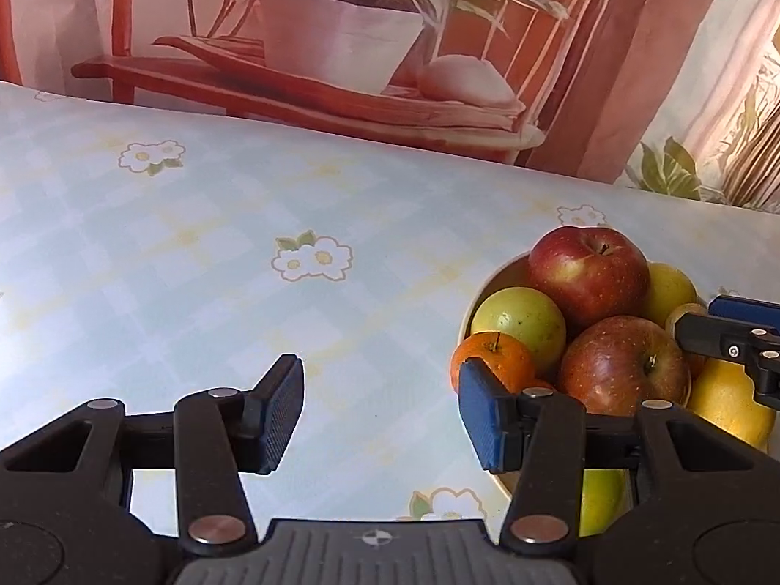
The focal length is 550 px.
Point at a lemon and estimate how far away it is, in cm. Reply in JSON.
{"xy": [720, 392], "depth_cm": 23.3}
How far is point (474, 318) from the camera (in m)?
0.27
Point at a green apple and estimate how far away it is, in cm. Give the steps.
Pixel: (521, 313)
Edge pixels: (485, 299), (564, 347)
Size in pixels = sqrt((564 - 485)**2 + (347 - 299)**2) = 92 px
Actual size ~ 4.5 cm
Distance = focal length * actual size / size in pixels = 550 * 4.5 / 92 = 26.9 cm
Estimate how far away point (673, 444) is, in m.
0.08
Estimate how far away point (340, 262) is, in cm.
31.5
